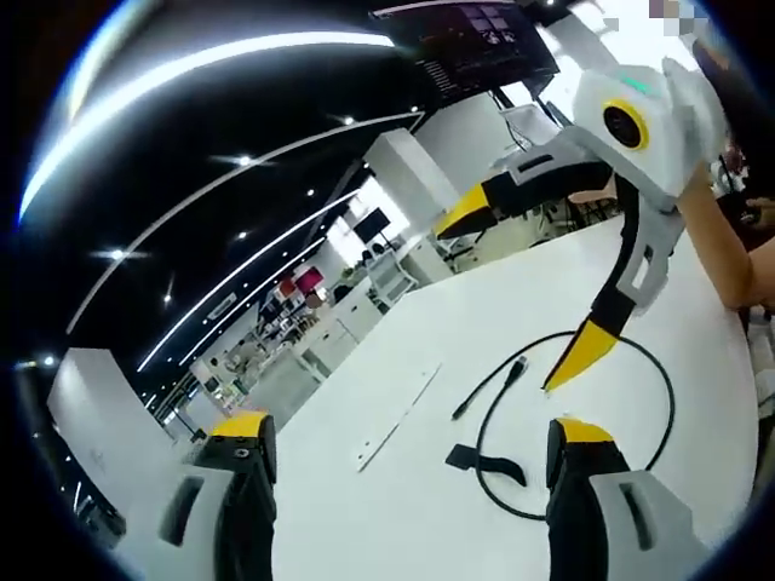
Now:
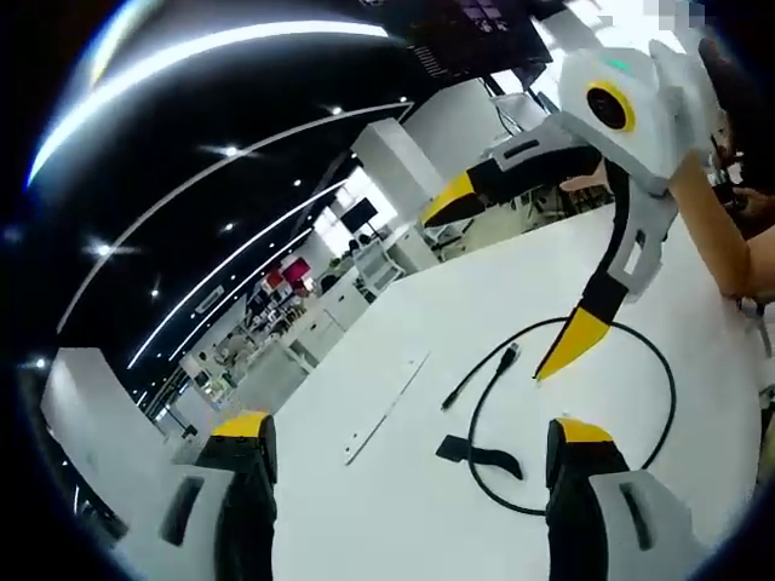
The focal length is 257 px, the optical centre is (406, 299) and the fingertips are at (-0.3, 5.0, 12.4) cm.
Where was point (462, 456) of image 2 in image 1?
[470, 464]
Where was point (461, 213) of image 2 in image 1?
[475, 226]
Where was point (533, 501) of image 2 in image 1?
[536, 507]
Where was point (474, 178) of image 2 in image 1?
[488, 191]
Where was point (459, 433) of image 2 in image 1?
[468, 443]
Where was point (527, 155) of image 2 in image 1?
[541, 170]
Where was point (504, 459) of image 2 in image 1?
[509, 466]
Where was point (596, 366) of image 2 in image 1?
[602, 378]
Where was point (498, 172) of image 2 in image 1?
[512, 186]
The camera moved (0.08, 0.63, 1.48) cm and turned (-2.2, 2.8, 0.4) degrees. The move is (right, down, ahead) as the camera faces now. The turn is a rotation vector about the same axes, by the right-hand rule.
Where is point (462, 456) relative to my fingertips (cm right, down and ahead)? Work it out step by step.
In image 1: (470, 464)
Lens distortion: too large to triangulate
Depth: about 27.5 cm
Right of the camera: about 7.0 cm
Down from the camera: about 20.0 cm
Offset = (right, down, depth) - fingertips = (7.0, 20.0, 27.5) - (-0.3, 5.0, 12.4) = (7.3, 15.0, 15.1) cm
Is that point where the fingertips would close? no
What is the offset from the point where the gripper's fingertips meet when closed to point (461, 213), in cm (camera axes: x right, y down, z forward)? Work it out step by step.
In image 1: (475, 226)
Lens distortion: too large to triangulate
Depth: about 17.5 cm
Right of the camera: about 4.0 cm
Down from the camera: about -6.2 cm
Offset = (right, down, depth) - fingertips = (4.0, -6.2, 17.5) - (-0.3, 5.0, 12.4) = (4.3, -11.2, 5.1) cm
Is that point where the fingertips would close? no
